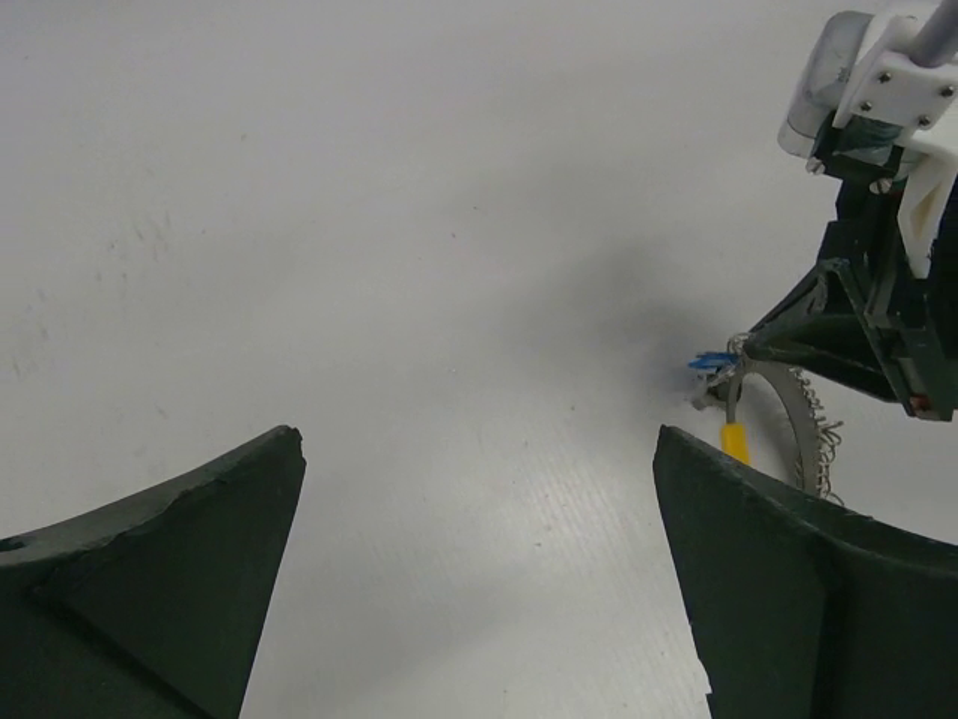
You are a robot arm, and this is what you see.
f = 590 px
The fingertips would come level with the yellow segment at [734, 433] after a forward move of 5.2 inches.
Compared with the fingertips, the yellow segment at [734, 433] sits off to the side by 6.5 inches to the right.
